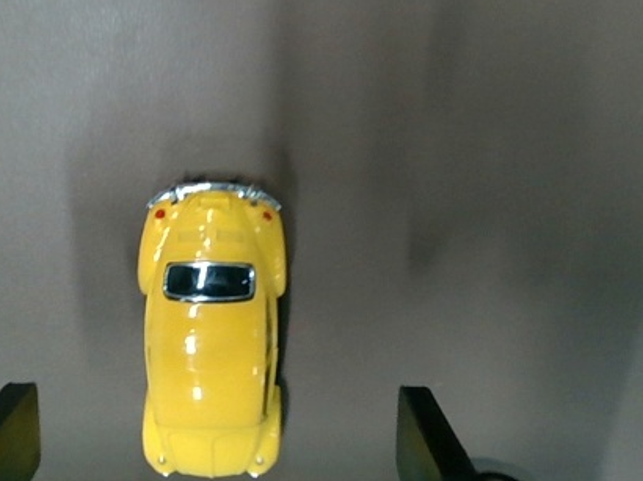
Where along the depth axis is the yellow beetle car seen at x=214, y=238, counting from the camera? 17.7 centimeters.
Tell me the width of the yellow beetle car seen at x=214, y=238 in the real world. 4.0 centimeters.
